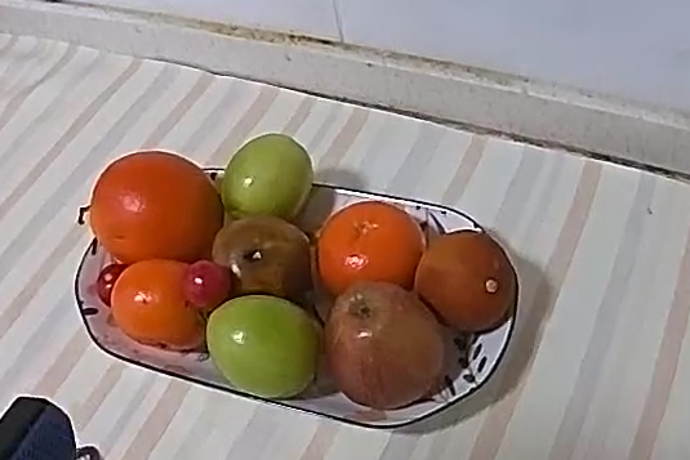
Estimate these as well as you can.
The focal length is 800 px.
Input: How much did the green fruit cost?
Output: The photo can't show that.
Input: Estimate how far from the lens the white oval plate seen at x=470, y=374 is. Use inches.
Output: It's 16.7 inches away.
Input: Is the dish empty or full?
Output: The dish is full of fruit.
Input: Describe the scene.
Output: A white dish with a dark rim holds an assortment of round fruit in orange, green, brown and red. It sits on a surface with pale stripes, near a light-coloured wall. A dark object pokes into view at the bottom left corner.
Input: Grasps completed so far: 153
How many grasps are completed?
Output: 153 grasps
